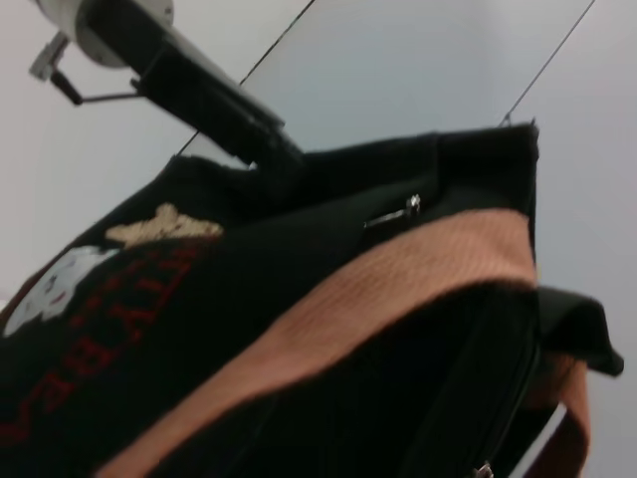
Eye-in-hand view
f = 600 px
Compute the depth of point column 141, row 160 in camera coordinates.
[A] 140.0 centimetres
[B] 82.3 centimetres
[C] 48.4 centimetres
B
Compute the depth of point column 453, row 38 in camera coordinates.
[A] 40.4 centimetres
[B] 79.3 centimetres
B
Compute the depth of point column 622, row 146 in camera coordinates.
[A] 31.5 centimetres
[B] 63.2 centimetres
B
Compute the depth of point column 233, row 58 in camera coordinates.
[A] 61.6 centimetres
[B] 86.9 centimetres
B
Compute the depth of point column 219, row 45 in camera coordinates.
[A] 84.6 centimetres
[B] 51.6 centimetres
A
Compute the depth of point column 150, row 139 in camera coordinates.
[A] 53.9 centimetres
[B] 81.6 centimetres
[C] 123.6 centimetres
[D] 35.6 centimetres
B
